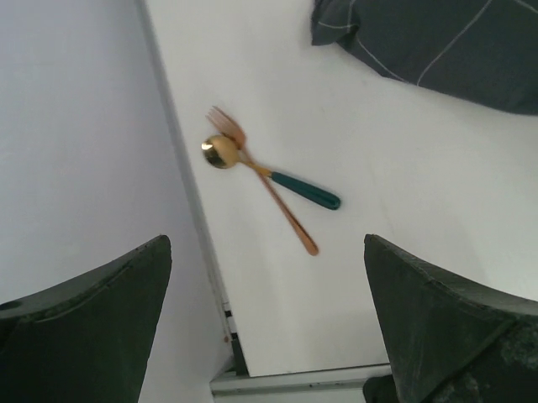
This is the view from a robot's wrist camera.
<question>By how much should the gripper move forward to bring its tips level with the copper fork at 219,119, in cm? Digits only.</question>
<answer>26.3</answer>
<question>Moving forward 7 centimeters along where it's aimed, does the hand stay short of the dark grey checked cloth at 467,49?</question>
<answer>Yes</answer>
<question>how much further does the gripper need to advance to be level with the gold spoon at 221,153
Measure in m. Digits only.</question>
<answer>0.209</answer>
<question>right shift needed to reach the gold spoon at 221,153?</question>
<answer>No</answer>
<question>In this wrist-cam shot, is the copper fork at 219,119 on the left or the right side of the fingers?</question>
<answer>left</answer>
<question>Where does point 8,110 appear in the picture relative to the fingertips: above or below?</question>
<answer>Above</answer>
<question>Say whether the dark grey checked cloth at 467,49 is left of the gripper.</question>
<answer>No</answer>
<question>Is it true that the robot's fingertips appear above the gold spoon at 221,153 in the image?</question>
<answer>No</answer>
